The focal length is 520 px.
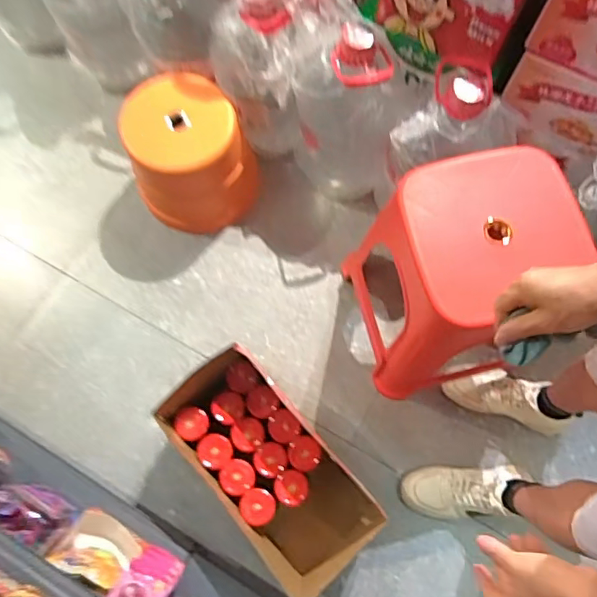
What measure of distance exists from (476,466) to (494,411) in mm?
129

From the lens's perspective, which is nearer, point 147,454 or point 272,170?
point 147,454

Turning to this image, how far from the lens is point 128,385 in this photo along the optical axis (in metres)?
1.222

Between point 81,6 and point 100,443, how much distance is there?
0.990m

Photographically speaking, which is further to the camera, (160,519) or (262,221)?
(262,221)

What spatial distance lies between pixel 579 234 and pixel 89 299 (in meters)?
1.056

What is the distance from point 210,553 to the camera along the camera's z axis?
1.077 meters

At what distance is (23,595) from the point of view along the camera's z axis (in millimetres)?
670

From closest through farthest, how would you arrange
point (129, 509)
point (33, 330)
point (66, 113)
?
point (129, 509) → point (33, 330) → point (66, 113)

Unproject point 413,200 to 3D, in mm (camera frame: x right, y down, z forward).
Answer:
(186, -159, 826)

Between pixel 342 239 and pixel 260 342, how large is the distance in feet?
1.091

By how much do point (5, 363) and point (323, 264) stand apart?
2.553 ft

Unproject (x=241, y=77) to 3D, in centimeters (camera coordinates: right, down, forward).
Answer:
(-12.6, -48.9, 114.5)

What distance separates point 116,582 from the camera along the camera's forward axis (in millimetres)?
942

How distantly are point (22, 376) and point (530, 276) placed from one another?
1.132m

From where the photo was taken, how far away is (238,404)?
41.59 inches

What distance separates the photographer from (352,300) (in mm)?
1244

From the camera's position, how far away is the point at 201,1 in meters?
1.101

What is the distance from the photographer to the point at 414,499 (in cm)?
110.1

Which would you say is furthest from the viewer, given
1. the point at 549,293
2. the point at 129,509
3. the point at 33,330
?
the point at 33,330

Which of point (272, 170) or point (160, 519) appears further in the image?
point (272, 170)

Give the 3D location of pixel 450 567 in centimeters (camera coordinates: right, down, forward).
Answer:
(33.4, 58.6, 112.3)

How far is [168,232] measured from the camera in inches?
52.59
